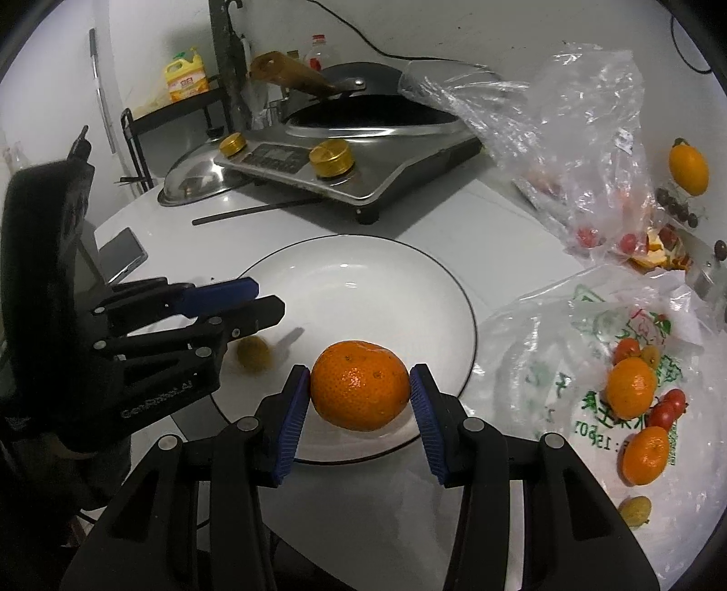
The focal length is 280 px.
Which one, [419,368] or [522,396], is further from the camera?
[522,396]

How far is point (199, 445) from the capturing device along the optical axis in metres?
0.07

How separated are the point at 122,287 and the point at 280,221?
0.21m

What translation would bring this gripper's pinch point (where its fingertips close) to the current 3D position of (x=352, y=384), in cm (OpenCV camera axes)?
(-0.4, -0.3, -2.5)

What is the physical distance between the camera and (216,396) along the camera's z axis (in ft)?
0.45

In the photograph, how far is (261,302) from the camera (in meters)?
0.15

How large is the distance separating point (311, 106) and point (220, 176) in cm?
21.9

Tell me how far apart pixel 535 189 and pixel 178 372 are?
1.282ft

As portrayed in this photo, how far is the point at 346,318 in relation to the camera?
204 mm

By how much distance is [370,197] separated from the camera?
0.21 metres

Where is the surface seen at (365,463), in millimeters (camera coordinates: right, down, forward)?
(3, 93, 136)

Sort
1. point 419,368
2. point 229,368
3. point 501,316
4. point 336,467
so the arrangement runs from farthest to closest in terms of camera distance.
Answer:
1. point 501,316
2. point 229,368
3. point 336,467
4. point 419,368

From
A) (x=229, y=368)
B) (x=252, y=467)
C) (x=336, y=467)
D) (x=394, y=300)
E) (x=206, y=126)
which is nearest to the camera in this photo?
(x=252, y=467)

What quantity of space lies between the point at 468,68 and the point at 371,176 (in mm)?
346

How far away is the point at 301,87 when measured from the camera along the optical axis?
9.53 inches

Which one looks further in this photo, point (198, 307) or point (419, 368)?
point (198, 307)

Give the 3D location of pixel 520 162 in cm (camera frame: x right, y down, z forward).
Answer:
(20.9, -17.5, 28.9)

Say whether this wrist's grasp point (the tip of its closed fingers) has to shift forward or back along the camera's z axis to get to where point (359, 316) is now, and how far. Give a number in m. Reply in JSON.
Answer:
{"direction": "forward", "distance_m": 0.076}

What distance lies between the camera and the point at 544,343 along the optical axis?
175 mm

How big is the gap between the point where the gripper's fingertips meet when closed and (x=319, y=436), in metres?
0.04

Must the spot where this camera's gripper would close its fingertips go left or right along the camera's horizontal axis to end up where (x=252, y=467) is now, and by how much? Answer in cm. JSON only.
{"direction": "left", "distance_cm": 3.0}

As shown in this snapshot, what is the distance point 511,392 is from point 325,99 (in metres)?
0.45

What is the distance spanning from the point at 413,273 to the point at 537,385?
12.3cm

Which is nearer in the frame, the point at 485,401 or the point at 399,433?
the point at 399,433

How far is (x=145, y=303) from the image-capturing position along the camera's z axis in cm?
13.1

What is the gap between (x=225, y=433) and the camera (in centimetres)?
6.9

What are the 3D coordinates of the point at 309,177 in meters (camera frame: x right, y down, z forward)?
(-0.048, -0.116, 0.251)
